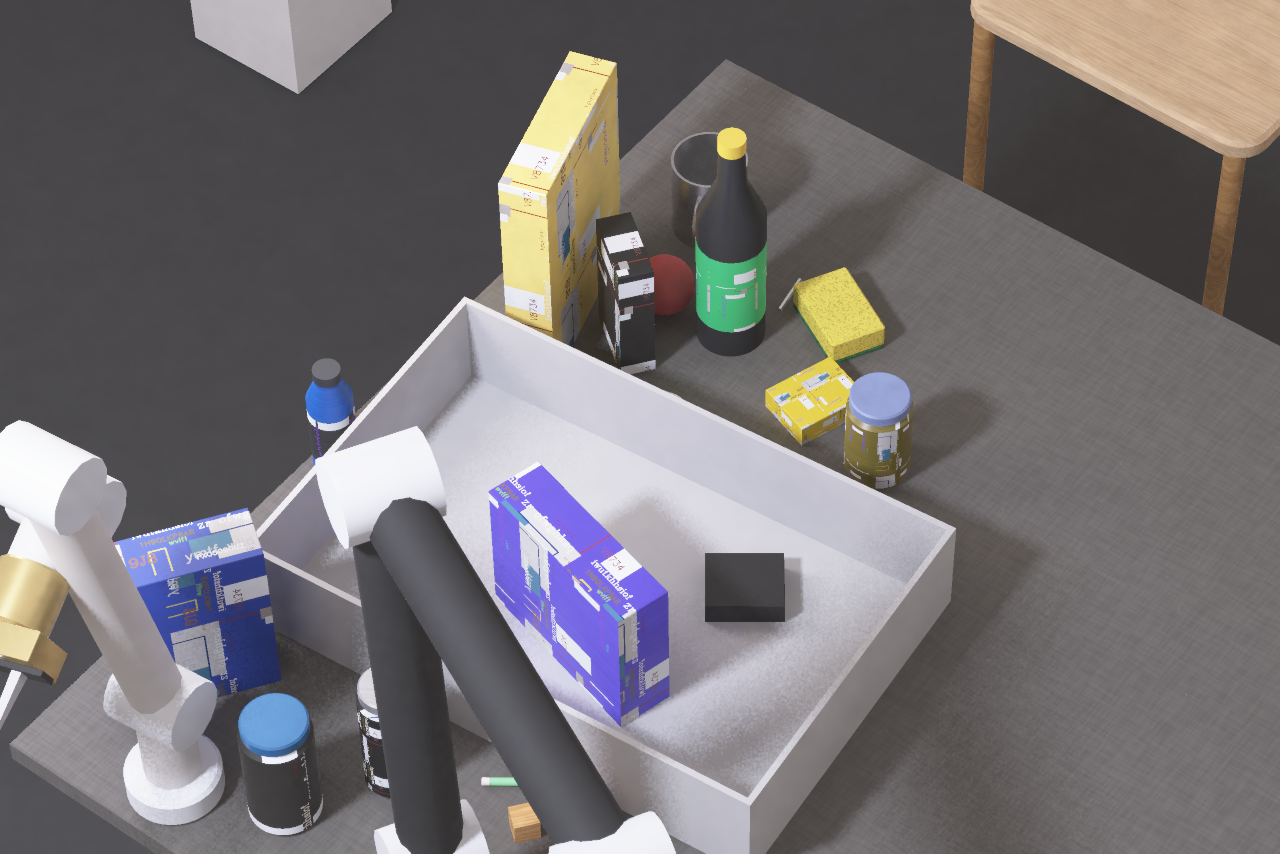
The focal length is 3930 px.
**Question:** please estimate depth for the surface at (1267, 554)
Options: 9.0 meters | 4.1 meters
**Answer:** 4.1 meters

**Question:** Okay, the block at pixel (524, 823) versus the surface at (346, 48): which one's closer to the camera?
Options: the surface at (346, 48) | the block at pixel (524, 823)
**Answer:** the block at pixel (524, 823)

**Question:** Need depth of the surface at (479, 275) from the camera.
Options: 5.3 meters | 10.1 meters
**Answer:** 5.3 meters

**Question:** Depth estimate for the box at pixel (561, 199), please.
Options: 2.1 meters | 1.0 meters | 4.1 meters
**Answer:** 4.1 meters

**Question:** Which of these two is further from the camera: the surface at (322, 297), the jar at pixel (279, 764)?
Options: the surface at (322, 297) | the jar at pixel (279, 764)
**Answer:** the surface at (322, 297)

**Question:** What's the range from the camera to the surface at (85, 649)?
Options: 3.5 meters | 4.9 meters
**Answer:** 4.9 meters

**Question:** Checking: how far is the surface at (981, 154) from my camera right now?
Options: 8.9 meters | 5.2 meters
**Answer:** 5.2 meters

